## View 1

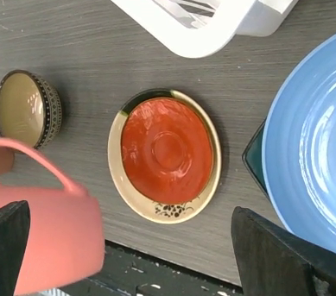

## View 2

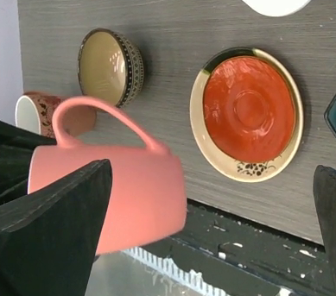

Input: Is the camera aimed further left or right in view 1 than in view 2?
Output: right
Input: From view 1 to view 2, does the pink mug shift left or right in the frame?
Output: right
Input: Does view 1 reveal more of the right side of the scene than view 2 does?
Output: yes
